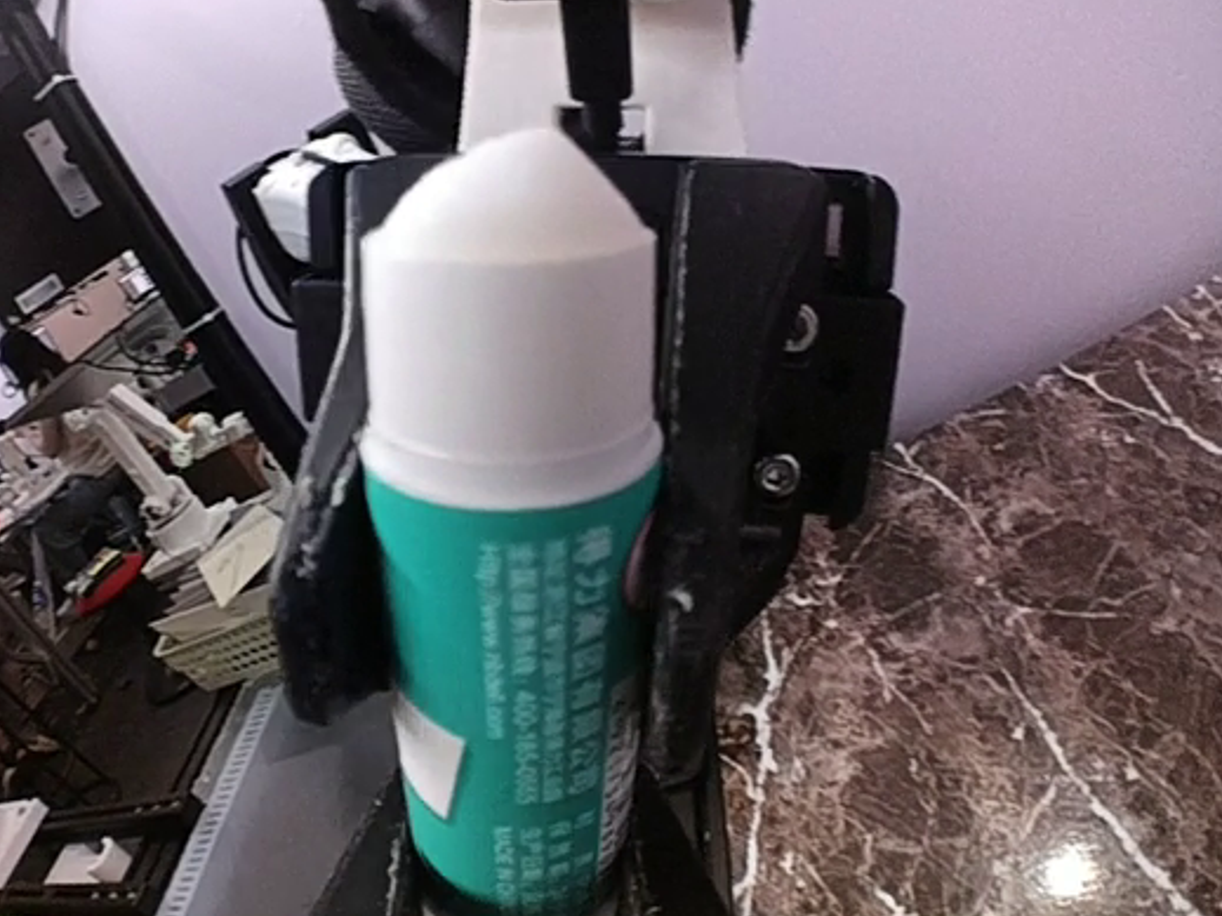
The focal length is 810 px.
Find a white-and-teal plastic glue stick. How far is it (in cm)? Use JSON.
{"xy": [514, 443], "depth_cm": 5.2}
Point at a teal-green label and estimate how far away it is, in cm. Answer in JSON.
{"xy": [519, 634], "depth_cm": 5.6}
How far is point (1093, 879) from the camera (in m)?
0.255
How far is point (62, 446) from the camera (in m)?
3.028
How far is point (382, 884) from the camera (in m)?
0.066
